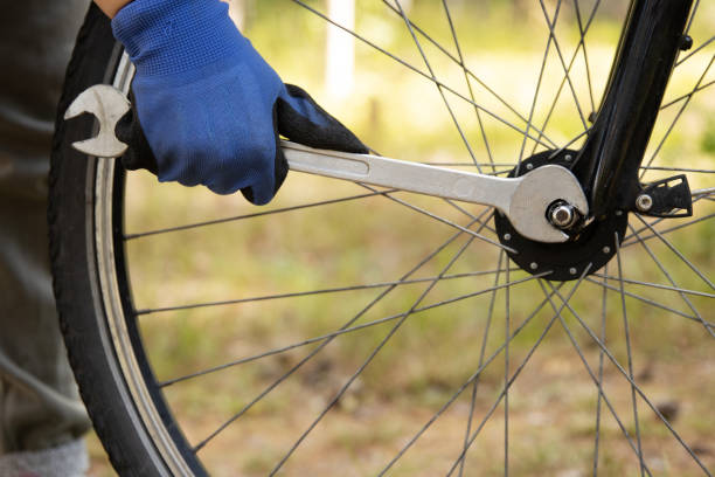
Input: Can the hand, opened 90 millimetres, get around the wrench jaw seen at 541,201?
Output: Yes
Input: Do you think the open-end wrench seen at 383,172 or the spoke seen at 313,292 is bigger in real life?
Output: The open-end wrench
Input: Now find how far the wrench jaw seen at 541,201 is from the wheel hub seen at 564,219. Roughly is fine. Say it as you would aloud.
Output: Eighteen millimetres
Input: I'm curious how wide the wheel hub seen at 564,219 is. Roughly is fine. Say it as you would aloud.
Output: Seventy-nine millimetres
